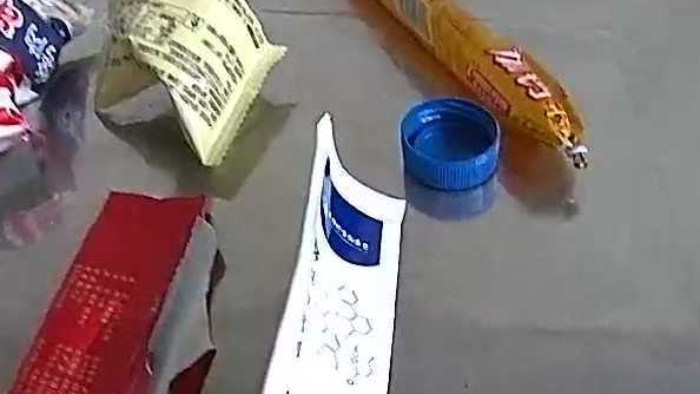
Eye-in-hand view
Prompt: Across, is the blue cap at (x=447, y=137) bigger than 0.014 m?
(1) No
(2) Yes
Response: 2

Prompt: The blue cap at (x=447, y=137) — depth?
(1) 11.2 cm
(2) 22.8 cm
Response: 2

